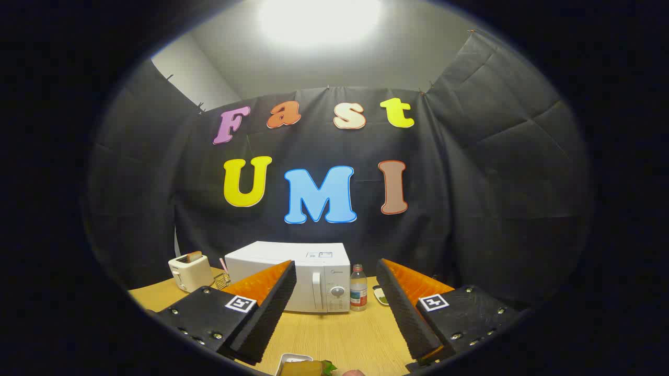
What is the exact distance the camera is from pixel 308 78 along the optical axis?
6.182 ft

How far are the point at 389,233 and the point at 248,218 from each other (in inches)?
28.37

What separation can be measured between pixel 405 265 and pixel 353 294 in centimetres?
44.2

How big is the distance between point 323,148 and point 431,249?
0.827 m

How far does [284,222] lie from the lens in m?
0.802

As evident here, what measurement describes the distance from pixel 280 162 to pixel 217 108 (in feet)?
2.947

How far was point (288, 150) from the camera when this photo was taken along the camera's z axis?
0.870m

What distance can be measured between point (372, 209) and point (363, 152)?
34.0 centimetres

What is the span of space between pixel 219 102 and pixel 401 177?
2.680m

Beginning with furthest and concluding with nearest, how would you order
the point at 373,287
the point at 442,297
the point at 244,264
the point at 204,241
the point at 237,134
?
the point at 237,134 > the point at 204,241 > the point at 373,287 > the point at 244,264 > the point at 442,297

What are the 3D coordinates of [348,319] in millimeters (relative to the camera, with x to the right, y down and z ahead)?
(30, 450, 396)

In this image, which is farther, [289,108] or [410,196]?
[289,108]

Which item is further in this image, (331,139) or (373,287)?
(331,139)

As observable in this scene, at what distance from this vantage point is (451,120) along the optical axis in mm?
732

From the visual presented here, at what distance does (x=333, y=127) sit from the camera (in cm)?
89.7

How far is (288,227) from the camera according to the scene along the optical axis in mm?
798

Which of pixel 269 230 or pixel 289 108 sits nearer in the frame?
pixel 269 230

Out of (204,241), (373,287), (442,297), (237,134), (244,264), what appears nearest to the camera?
(442,297)

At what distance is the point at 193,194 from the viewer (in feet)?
2.590

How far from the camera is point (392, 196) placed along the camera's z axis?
816 mm

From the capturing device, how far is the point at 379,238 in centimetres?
78.9

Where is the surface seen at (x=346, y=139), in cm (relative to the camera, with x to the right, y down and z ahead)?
(3.7, -34.0, 87.9)

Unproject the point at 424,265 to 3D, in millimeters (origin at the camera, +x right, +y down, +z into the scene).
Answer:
(438, 417, 739)
